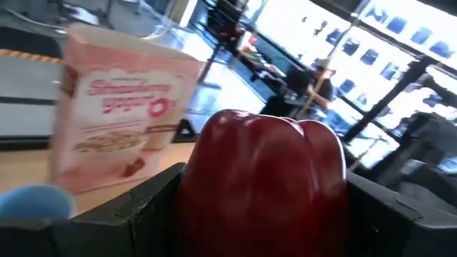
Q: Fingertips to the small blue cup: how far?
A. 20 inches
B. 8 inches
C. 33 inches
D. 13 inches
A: D. 13 inches
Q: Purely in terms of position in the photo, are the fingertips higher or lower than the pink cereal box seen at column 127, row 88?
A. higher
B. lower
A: B. lower
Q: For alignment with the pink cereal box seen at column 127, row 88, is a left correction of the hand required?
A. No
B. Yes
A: B. Yes
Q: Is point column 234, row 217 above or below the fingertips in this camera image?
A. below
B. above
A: A. below
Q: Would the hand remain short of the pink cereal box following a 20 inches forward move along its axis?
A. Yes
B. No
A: B. No
